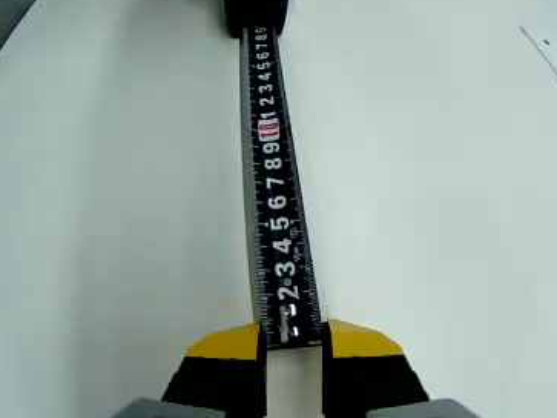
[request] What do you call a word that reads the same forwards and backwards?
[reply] A palindrome
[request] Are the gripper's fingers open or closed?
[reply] The fingers are nearly closed, with a narrow gap between them.
[request] Give the depth of the blade near x=269, y=163 relative to the camera. Answer in meters.
[reply] 0.15
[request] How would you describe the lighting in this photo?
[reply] Bright and fairly even
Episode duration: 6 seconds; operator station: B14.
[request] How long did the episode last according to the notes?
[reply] The episode lasted 6 seconds.
[request] What distance is the spot at x=491, y=272 from the camera at, in meters?
[reply] 0.14
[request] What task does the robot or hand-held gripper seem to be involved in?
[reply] Handling an extended tape measure
